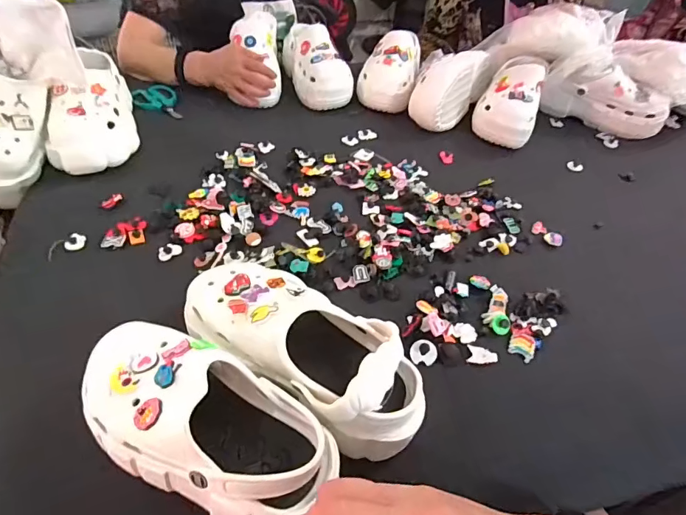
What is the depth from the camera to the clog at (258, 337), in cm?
43.2
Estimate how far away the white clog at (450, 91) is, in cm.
86.3
